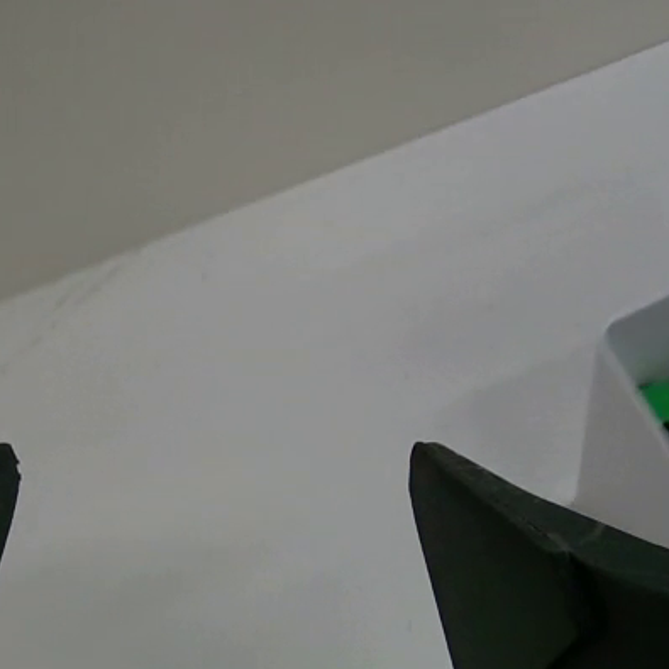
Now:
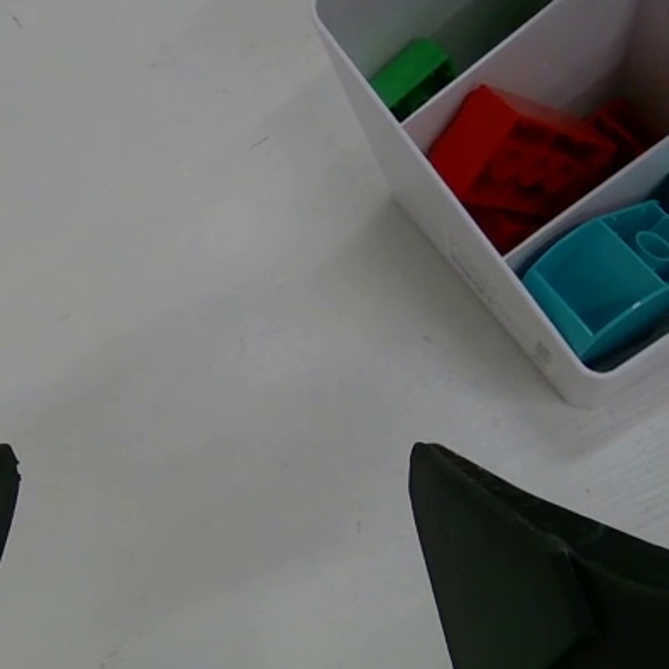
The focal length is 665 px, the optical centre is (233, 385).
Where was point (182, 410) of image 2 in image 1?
out of view
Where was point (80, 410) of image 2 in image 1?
[209, 657]
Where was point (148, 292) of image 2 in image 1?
[304, 546]
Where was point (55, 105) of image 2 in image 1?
[228, 351]
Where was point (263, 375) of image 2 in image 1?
[429, 664]
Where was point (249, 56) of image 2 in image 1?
[429, 351]
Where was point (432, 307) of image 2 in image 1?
hidden
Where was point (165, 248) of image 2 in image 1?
[327, 506]
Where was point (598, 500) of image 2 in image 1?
out of view
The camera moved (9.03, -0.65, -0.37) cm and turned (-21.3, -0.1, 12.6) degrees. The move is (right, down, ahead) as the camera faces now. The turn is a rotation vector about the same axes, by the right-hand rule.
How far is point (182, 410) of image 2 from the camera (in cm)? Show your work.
Same point in image 1: out of view, so can't triangulate
Depth by eye ≈ 34.8 cm
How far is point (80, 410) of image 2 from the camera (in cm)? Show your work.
Same point in image 1: (209, 657)
Lens distortion: small
Corrected for the turn = (209, 657) rotated by (21.3, 0.1, -12.6) degrees = (241, 396)
Shift in x = 241 − 80 = 161 px
Pixels from centre = 241 − 233 = 8 px
Depth = (focal length × move right − pixels from centre × move ahead) ÷ shift = (665 × 9.03 − 8 × (-0.37)) ÷ 161 = (6004.95 − (-2.96)) ÷ 161 = 6007.91 ÷ 161 = 37.3 cm
